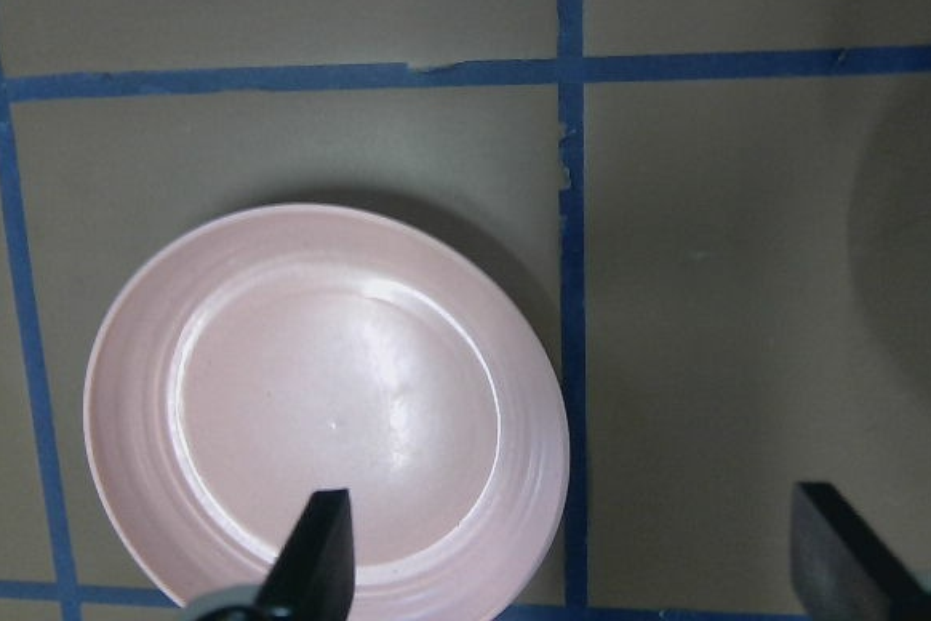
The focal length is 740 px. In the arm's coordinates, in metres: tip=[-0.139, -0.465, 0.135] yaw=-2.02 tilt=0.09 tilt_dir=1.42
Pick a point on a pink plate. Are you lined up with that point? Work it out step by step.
Pink plate: at (298, 349)
Going straight down, the gripper lands at: (574, 326)
Error right in the picture ≈ -0.119 m
Error up in the picture ≈ -0.009 m
Picture right, in the arm's axes = (cos(yaw), sin(yaw)) = (cos(-2.02), sin(-2.02)) = (-0.434, -0.901)
Picture up, in the arm's axes = (-sin(yaw), cos(yaw)) = (0.901, -0.434)
Move = error right * picture right + error up * picture up = -0.119 * (-0.434, -0.901) + (-0.009) * (0.901, -0.434) = (0.044, 0.111) m
New position = tip + move = (-0.139, -0.465) + (0.044, 0.111) = (-0.095, -0.354) m
Distance to move = sqrt(0.044^2 + 0.111^2) = 0.119 m
Lined up (within 0.02 m)? 0.119 >= 0.02, so no
